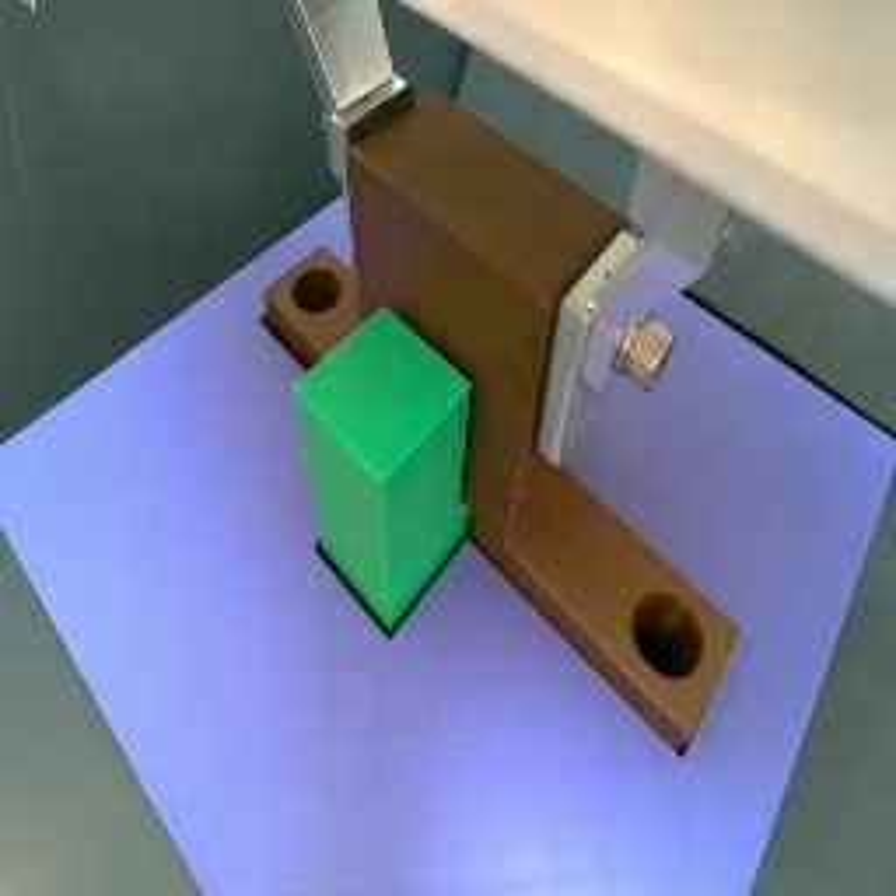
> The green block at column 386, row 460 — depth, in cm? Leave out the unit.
11.8
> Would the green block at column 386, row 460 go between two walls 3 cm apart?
no
